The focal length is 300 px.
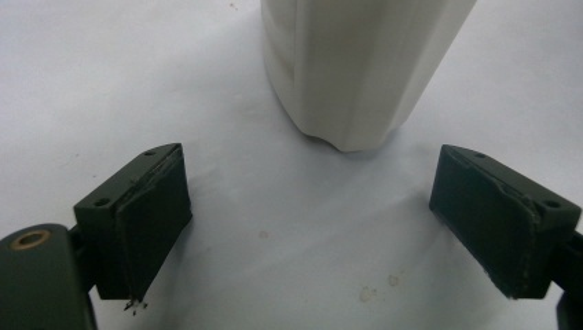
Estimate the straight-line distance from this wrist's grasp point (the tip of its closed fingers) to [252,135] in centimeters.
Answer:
3.1

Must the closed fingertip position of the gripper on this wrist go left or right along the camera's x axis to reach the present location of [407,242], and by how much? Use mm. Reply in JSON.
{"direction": "right", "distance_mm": 28}

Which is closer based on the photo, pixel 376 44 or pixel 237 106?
pixel 376 44

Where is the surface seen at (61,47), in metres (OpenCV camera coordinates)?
(-0.102, -0.052, 0.131)

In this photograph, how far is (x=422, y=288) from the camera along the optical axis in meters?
0.091

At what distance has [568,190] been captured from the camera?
0.350ft

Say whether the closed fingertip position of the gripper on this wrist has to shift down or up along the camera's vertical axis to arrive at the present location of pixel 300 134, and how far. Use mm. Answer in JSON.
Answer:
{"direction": "up", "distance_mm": 18}

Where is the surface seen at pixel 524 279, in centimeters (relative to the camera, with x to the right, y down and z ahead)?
(4.9, 2.4, 6.2)

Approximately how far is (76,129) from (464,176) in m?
0.133

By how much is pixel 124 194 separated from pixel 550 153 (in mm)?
145

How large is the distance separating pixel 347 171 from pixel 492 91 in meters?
0.076

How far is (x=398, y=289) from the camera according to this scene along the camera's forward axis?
91 mm

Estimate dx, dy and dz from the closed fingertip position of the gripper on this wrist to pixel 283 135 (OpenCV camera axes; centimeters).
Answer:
(-1.3, -1.8, 0.1)

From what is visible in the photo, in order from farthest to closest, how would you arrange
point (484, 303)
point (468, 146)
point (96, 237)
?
point (468, 146) → point (484, 303) → point (96, 237)

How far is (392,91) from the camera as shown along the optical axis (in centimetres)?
7.9

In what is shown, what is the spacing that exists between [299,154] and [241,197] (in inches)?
1.03

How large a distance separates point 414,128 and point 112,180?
104 millimetres

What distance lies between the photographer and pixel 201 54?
131 mm

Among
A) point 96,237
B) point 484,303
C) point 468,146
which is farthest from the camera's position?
point 468,146

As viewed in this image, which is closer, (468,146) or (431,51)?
(431,51)

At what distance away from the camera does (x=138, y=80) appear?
0.124 meters

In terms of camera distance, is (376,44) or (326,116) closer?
(376,44)

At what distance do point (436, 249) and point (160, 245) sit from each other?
0.084m

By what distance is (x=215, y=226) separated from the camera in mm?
98

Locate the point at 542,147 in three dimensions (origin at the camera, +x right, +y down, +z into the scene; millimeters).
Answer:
(98, -6, 114)

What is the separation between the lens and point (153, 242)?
7.3 centimetres

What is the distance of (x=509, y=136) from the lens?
11.6cm
